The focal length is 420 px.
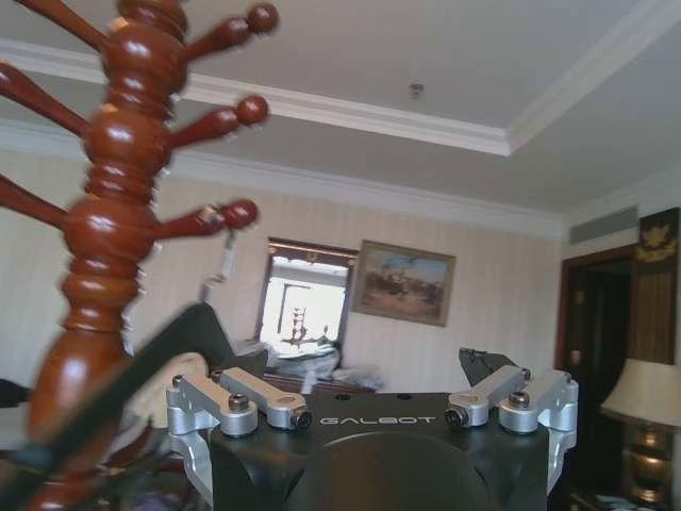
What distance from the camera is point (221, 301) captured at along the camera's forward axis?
341.5 centimetres

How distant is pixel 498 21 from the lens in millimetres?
1766

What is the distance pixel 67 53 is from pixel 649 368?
12.382 ft

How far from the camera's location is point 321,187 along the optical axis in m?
3.619

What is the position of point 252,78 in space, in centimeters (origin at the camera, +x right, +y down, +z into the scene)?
(-54.3, -109.7, 249.5)

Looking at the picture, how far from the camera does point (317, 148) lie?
10.081 feet

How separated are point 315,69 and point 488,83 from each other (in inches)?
36.90

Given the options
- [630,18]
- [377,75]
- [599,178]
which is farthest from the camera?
[599,178]

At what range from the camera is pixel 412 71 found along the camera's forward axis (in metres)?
2.205

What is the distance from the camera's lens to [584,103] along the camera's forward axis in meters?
2.038

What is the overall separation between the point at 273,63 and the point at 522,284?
2.703 meters

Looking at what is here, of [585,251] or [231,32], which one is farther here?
[585,251]

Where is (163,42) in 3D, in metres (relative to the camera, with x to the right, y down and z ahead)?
(-0.186, -0.227, 0.429)

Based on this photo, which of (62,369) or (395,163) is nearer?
(62,369)

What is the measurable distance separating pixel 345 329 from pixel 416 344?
615 millimetres

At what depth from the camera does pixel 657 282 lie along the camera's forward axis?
2.593m

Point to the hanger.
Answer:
(160, 357)

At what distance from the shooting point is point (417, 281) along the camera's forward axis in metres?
3.567
